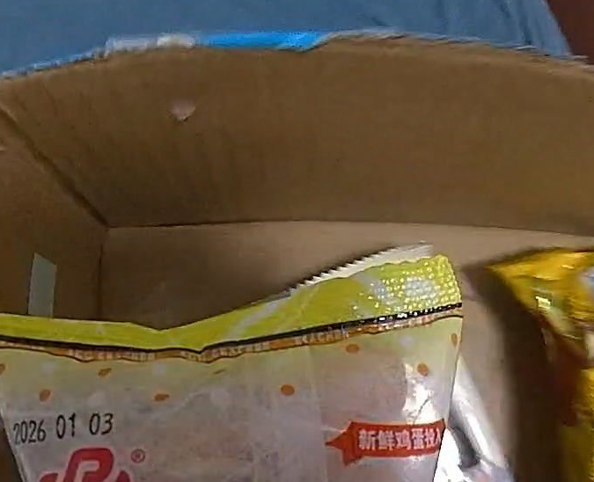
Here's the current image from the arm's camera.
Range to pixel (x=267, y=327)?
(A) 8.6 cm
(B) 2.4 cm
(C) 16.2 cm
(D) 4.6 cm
(A)

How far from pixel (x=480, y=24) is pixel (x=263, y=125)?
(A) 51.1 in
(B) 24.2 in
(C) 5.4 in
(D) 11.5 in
(B)

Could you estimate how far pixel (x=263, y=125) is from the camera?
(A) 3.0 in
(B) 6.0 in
(B)

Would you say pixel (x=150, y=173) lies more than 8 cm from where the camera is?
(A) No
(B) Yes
(B)

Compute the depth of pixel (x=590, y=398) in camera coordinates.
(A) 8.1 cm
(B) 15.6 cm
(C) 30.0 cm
(B)

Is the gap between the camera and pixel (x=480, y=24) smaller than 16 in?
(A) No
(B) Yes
(A)

